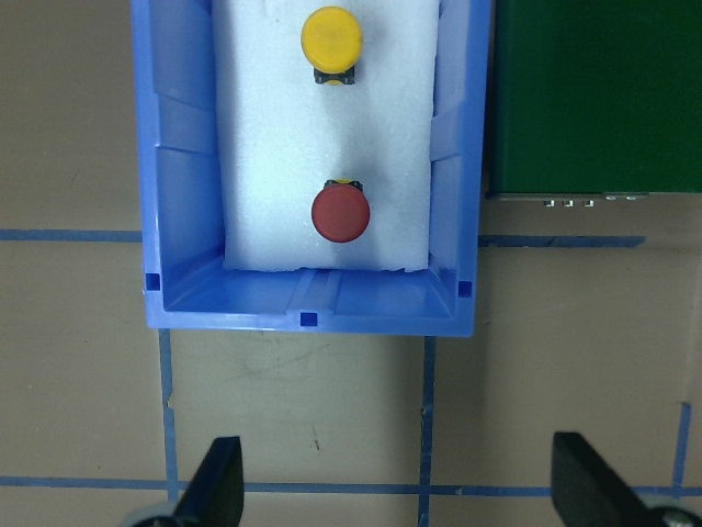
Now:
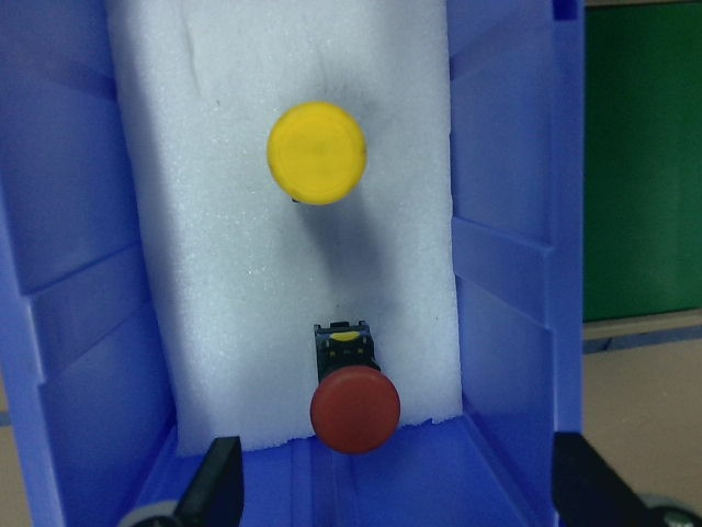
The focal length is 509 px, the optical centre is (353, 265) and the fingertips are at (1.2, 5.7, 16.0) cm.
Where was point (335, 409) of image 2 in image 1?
[326, 209]
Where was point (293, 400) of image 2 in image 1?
[306, 239]
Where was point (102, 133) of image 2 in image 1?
[200, 31]
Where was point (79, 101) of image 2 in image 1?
[189, 8]
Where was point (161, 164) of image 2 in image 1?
[235, 59]
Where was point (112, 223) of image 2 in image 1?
[200, 90]
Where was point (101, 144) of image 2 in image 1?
[199, 38]
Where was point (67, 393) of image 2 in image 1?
[168, 166]
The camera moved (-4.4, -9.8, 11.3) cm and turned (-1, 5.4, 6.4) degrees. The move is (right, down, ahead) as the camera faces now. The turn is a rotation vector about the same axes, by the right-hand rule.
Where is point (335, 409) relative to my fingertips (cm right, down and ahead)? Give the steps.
Same point in image 1: (326, 209)
Lens distortion: small
With the camera's turn undone = (326, 209) rotated by (1, -5.4, -6.4) degrees = (271, 205)
Parallax in y = 205 - 409 = -204 px
Pixels from centre = 205 - 265 = -60 px
Depth = (focal length * move down - pixels from centre * move ahead) / parallax = (509 * (-9.8) - (-60) * 11.3) / (-204) = (-4988.2 - (-678)) / (-204) = -4310.2 / (-204) = 21.1 cm
Right of the camera = (x - centre x) * depth / focal length = (335 - 353) * 21.1 / 509 = -0.7 cm
Down from the camera = (y - centre y) * depth / focal length = (409 - 265) * 21.1 / 509 = 6.0 cm
From the fingertips = (right, down, depth) - fingertips = (-0.7, 6.0, 21.1) - (1.2, 5.7, 16.0) = (-1.9, 0.3, 5.1) cm
Would closing now pinch that exact spot? no
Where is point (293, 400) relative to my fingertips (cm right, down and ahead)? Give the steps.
Same point in image 1: (306, 239)
Lens distortion: small
With the camera's turn undone = (306, 239) rotated by (1, -5.4, -6.4) degrees = (254, 238)
Parallax in y = 238 - 400 = -162 px
Pixels from centre = 238 - 265 = -27 px
Depth = (focal length * move down - pixels from centre * move ahead) / parallax = (509 * (-9.8) - (-27) * 11.3) / (-162) = (-4988.2 - (-305.1)) / (-162) = -4683.1 / (-162) = 28.9 cm
Right of the camera = (x - centre x) * depth / focal length = (293 - 353) * 28.9 / 509 = -3.4 cm
Down from the camera = (y - centre y) * depth / focal length = (400 - 265) * 28.9 / 509 = 7.7 cm
From the fingertips = (right, down, depth) - fingertips = (-3.4, 7.7, 28.9) - (1.2, 5.7, 16.0) = (-4.6, 2.0, 12.9) cm
Would closing now pinch that exact spot? no
